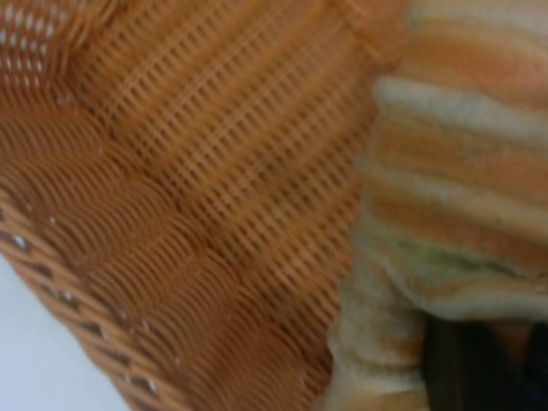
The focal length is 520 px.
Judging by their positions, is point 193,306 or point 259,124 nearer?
point 193,306

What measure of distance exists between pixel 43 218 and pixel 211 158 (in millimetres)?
86

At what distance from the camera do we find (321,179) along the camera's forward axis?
24.6cm

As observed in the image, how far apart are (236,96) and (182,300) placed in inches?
3.96

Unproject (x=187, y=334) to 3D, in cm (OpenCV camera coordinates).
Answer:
(-3.1, 4.8, 20.0)

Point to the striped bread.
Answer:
(463, 171)

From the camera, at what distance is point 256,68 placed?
0.815 ft

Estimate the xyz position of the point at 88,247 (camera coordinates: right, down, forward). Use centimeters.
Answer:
(-6.6, 1.4, 19.1)

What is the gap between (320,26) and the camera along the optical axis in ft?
0.81

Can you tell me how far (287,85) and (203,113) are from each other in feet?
0.14

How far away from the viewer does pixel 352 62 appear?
24.6 cm

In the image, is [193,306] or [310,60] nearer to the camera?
[193,306]

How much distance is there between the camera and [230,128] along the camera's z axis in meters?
0.25

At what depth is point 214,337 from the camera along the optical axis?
0.688ft

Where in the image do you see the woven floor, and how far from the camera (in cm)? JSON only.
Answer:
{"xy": [188, 171], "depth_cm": 24.7}

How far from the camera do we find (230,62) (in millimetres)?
249

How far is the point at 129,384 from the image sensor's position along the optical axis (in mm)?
172

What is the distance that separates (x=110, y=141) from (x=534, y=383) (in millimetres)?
198
